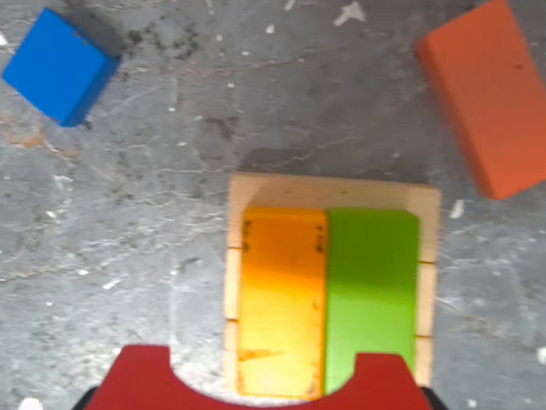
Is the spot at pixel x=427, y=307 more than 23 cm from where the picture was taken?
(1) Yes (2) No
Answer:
(2) No
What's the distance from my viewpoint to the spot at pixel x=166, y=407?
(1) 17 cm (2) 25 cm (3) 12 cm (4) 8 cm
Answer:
(4) 8 cm
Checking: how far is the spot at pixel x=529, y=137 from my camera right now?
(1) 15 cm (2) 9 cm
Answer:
(1) 15 cm
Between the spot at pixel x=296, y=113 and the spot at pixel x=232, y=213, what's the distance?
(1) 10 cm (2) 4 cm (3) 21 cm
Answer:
(2) 4 cm
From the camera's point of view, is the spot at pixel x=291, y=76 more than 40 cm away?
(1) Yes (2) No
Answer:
(2) No
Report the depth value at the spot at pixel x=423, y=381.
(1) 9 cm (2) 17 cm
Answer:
(2) 17 cm
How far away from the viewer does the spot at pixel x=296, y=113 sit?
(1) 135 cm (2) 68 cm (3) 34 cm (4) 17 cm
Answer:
(4) 17 cm
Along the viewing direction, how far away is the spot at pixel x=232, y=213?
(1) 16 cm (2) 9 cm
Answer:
(1) 16 cm
